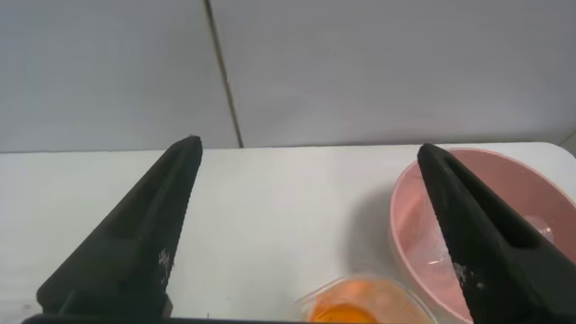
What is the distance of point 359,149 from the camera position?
35.9 cm

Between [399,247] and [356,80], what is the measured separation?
0.151m

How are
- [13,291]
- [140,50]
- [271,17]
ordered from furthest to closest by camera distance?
[13,291], [140,50], [271,17]

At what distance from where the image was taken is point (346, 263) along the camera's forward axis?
287 millimetres

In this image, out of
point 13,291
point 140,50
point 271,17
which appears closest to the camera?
point 271,17

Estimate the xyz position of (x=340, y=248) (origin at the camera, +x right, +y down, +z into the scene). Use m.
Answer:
(0.052, 0.084, 0.295)

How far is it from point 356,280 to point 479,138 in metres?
0.237

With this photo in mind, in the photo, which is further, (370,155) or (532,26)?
(370,155)

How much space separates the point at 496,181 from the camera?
0.275m

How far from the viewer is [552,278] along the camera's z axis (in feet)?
0.223

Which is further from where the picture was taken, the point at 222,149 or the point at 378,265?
the point at 222,149

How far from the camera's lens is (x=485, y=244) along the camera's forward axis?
80 millimetres

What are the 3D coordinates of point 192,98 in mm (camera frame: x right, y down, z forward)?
(-93, -61, 291)

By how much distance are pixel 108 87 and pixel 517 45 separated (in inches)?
14.26

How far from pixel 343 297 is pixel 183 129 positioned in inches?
9.27

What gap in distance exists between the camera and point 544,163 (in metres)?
0.347

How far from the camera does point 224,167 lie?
13.68 inches

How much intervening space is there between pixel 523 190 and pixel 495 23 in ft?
0.467

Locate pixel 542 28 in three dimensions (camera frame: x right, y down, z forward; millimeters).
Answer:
(204, -107, 242)

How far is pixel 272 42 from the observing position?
0.241 m

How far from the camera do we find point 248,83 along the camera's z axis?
10.87 inches

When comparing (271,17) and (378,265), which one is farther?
(378,265)

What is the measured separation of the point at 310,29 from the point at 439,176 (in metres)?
0.171
